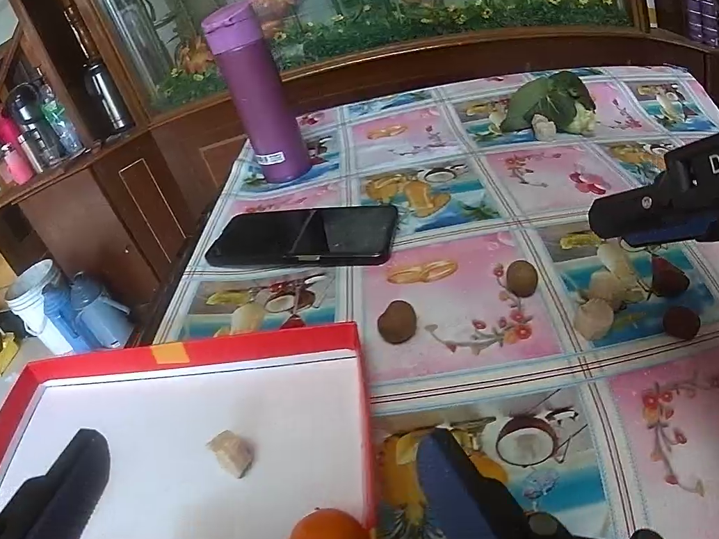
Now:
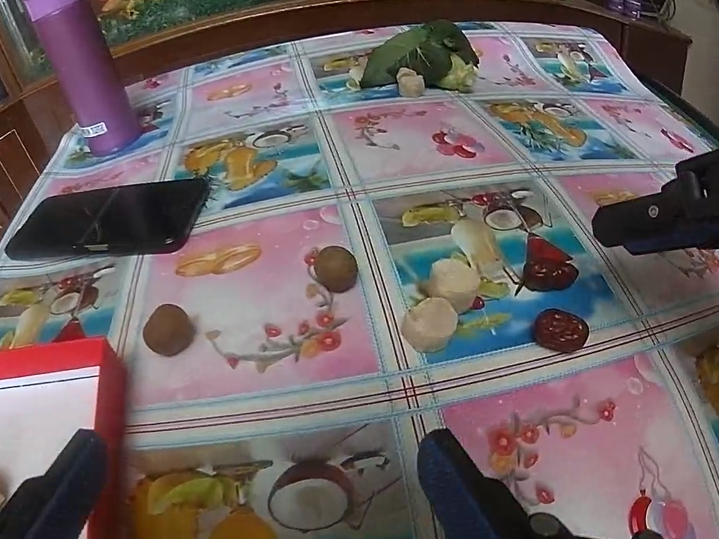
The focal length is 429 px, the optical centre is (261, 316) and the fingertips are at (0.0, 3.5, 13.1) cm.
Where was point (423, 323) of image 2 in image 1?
[591, 317]
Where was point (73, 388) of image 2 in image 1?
[314, 369]
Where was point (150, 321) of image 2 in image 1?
[384, 315]
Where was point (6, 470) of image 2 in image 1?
[250, 437]
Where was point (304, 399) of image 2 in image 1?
[511, 373]
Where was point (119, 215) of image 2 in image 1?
[324, 232]
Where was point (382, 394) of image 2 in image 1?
[566, 368]
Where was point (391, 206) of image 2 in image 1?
[551, 233]
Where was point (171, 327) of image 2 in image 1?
[401, 320]
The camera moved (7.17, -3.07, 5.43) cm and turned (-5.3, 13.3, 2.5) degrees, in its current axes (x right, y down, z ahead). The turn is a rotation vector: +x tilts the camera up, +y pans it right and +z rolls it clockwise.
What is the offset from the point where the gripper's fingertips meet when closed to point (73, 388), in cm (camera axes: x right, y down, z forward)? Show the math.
Same point in image 1: (314, 369)
Lens distortion: too large to triangulate
Estimated depth ≈ 21.1 cm
Right of the camera ≈ -10.0 cm
Down from the camera ≈ 3.9 cm
Offset = (right, down, depth) - fingertips = (-10.0, 3.9, 21.1) - (0.0, 3.5, 13.1) = (-10.0, 0.4, 8.0) cm
Would the fingertips close on that exact spot? no
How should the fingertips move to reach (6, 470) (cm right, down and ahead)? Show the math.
Same point in image 1: (250, 437)
Lens distortion: too large to triangulate
Estimated depth ≈ 18.3 cm
Right of the camera ≈ -13.2 cm
Down from the camera ≈ 8.0 cm
Offset = (right, down, depth) - fingertips = (-13.2, 8.0, 18.3) - (0.0, 3.5, 13.1) = (-13.2, 4.5, 5.2) cm
Would the fingertips close on that exact spot? no
